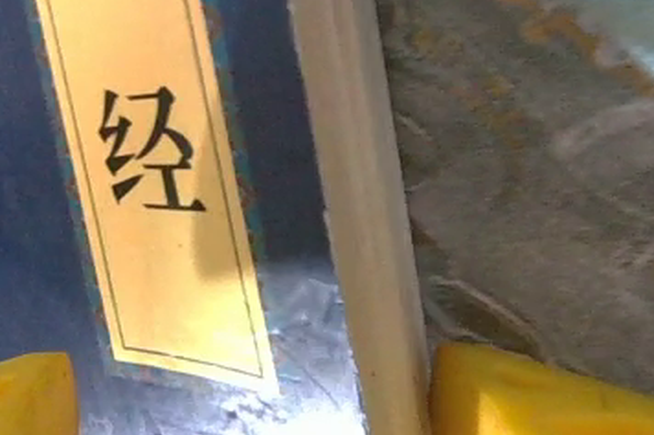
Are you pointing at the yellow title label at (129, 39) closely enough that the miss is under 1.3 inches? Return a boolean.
false
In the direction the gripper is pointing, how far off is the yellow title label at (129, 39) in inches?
0.6 inches
